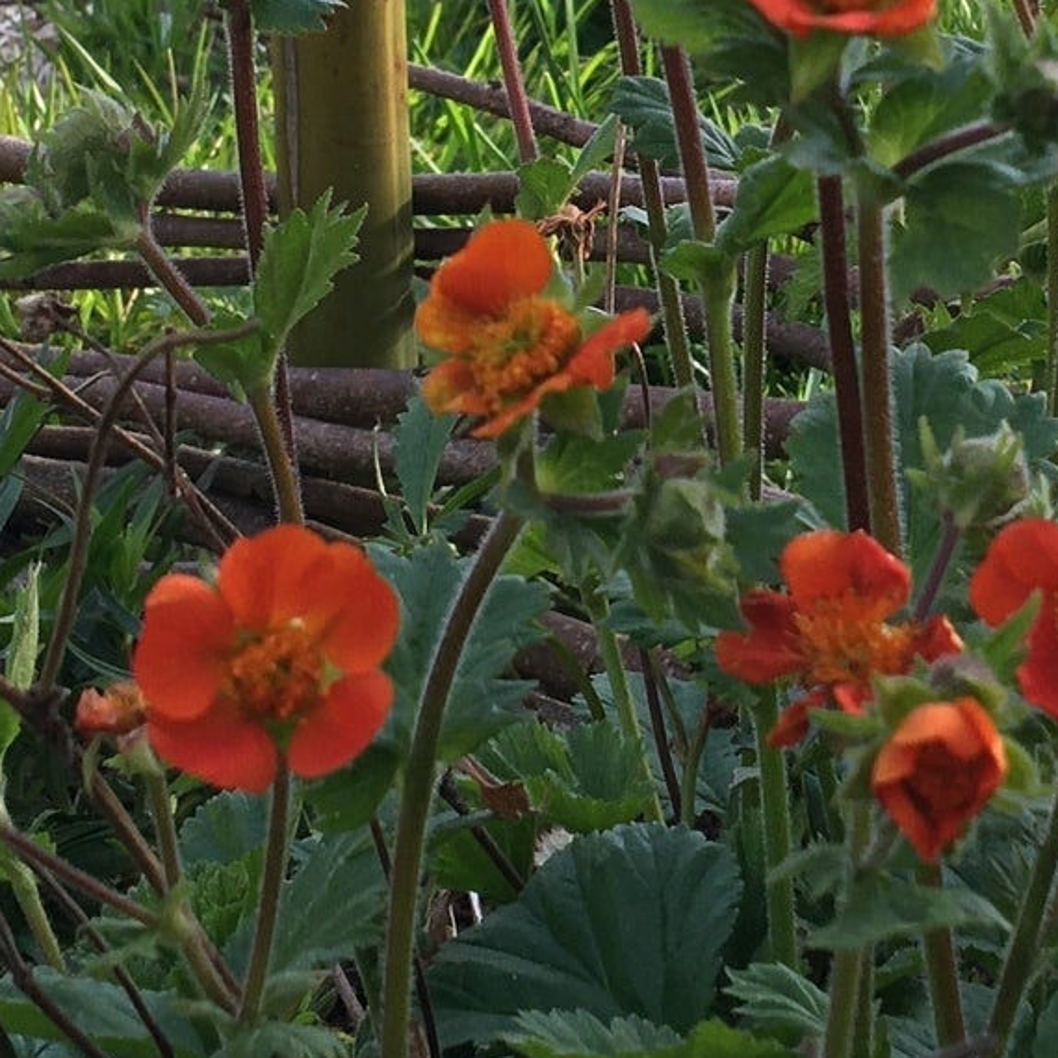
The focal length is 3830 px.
> Estimate the distance between the camera and the hairy green stem located at (405, 1001).
Around 0.418 m.
> What is the distance between the green serrated leaf located at (598, 936) and the hairy green stem located at (405, 1001), measured point to point?
Around 0.068 m.
